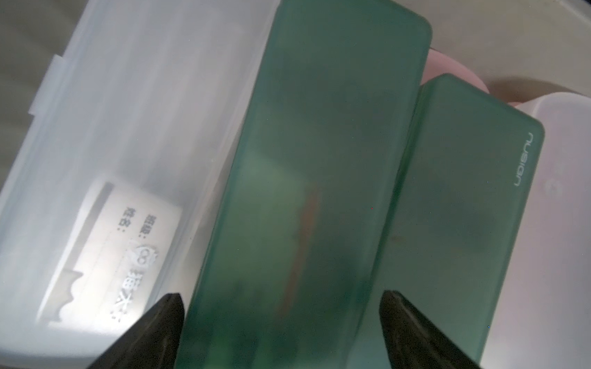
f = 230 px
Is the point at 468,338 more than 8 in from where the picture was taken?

No

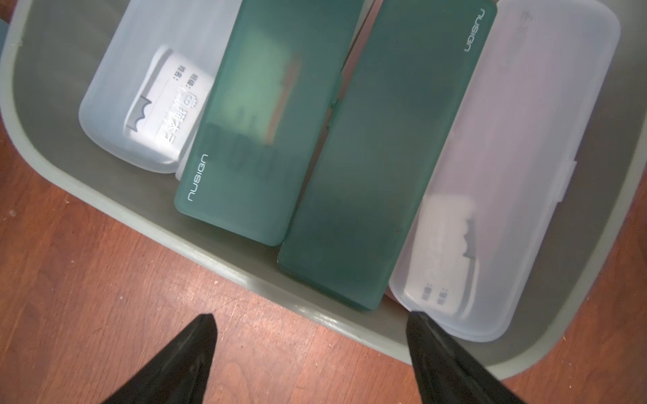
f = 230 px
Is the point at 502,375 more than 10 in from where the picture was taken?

No

